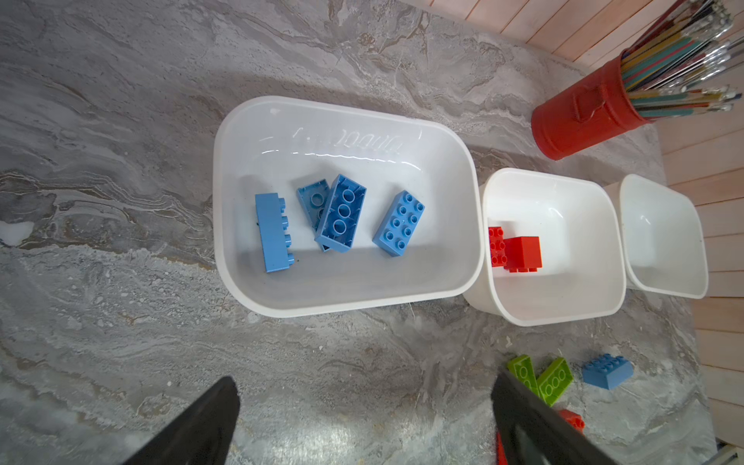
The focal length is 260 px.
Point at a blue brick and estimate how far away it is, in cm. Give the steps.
Pixel: (401, 218)
Edges: (385, 250), (414, 197)
Size in pixels = sqrt((414 - 385)^2 + (250 - 197)^2) = 60 px
Real size ≈ 6.4 cm
Depth = focal length * real size / size in pixels = 260 * 6.4 / 60 = 27.7 cm
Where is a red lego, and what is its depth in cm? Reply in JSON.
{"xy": [520, 247], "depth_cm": 32.8}
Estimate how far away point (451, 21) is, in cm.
39.0
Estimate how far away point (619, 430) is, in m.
0.397
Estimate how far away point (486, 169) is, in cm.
36.8
